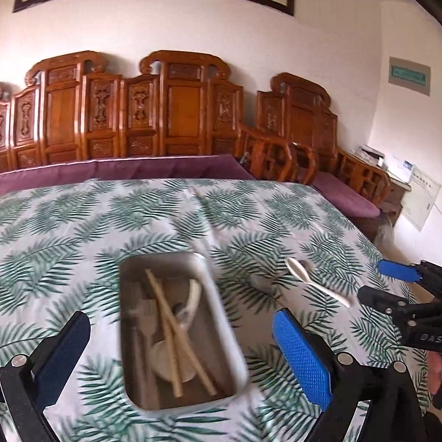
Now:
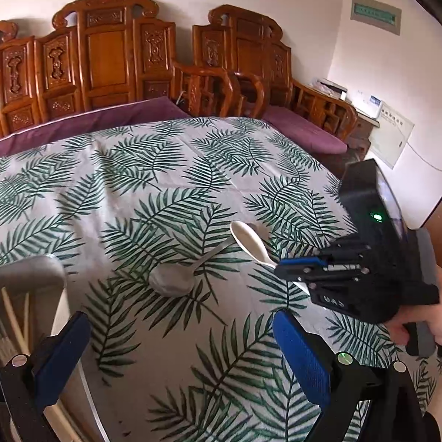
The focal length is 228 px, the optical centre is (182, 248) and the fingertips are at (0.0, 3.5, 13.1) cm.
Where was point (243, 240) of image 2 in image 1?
[294, 269]
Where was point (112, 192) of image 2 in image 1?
[213, 227]
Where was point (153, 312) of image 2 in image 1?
[248, 300]
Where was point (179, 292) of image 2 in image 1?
[265, 290]
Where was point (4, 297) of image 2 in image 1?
[149, 275]
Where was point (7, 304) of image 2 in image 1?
[152, 280]
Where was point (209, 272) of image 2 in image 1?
[279, 284]
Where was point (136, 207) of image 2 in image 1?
[231, 240]
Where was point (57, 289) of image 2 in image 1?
[185, 279]
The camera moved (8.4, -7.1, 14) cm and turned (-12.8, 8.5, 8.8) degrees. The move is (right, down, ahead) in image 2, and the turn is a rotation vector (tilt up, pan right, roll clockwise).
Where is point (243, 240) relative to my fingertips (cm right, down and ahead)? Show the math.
In image 1: (294, 269)
Lens distortion: significant, but it mostly cancels in the depth
Corrected for the turn = (294, 269) rotated by (12.8, -8.5, -8.8) degrees = (254, 204)
Disparity in y = 204 - 240 = -36 px
Pixels from centre = 204 - 248 = -44 px
Depth = (focal length × move down - pixels from centre × move ahead) / disparity = (228 × (-7.1) - (-44) × 14) / (-36) = (-1618.8 - (-616)) / (-36) = -1002.8 / (-36) = 27.9 cm
Right of the camera ≈ 7.7 cm
Down from the camera ≈ -0.9 cm
Offset = (right, down, depth) - fingertips = (7.7, -0.9, 27.9) - (0.0, 3.5, 13.1) = (7.7, -4.4, 14.8) cm
Between the fingers? no
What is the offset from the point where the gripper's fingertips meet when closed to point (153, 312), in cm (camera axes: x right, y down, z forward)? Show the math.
In image 1: (248, 300)
Lens distortion: small
Corrected for the turn = (248, 300) rotated by (12.8, -8.5, -8.8) degrees = (215, 240)
Disparity in y = 240 - 312 = -72 px
Pixels from centre = 240 - 248 = -8 px
Depth = (focal length × move down - pixels from centre × move ahead) / disparity = (228 × (-7.1) - (-8) × 14) / (-72) = (-1618.8 - (-112)) / (-72) = -1506.8 / (-72) = 20.9 cm
Right of the camera ≈ -2.8 cm
Down from the camera ≈ 6.1 cm
Offset = (right, down, depth) - fingertips = (-2.8, 6.1, 20.9) - (0.0, 3.5, 13.1) = (-2.8, 2.6, 7.8) cm
Between the fingers? no
